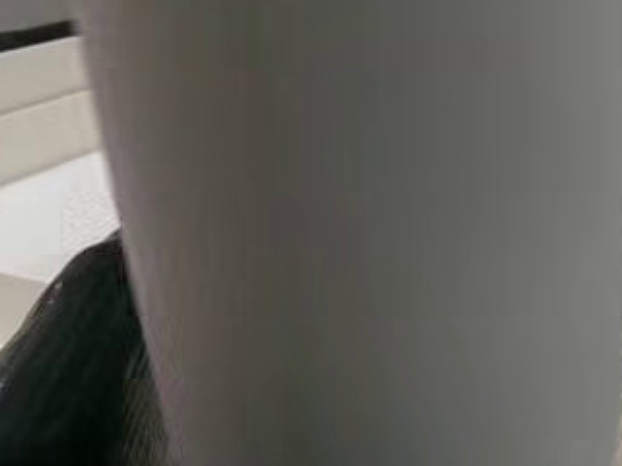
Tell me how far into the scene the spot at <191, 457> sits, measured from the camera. Roughly 71 millimeters from the viewpoint.
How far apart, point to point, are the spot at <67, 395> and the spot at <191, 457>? Estimated: 13 millimeters.
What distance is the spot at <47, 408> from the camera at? It's about 63 millimeters away.
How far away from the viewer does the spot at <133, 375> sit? 68 millimeters, roughly.
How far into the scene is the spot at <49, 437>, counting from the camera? 62 millimeters from the camera.
